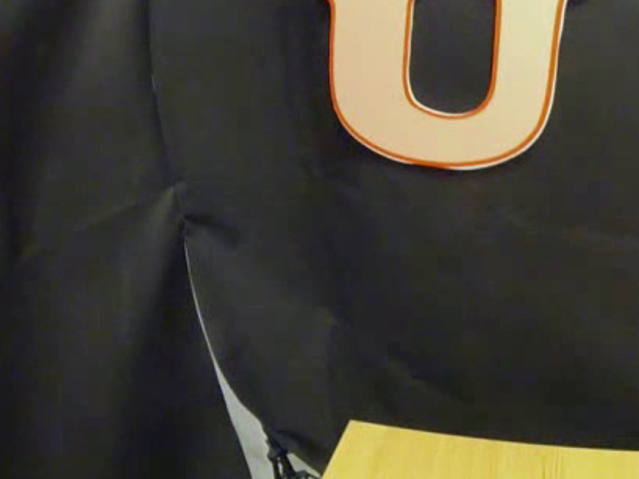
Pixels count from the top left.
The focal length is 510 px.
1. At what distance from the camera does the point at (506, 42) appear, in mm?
444 mm or so.
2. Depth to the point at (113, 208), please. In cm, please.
Around 69 cm.
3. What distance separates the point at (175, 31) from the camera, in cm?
Depth: 64 cm.
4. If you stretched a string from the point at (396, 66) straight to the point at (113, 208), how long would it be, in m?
~0.44 m
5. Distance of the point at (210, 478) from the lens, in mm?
About 927 mm from the camera.
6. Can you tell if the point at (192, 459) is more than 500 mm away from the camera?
Yes.
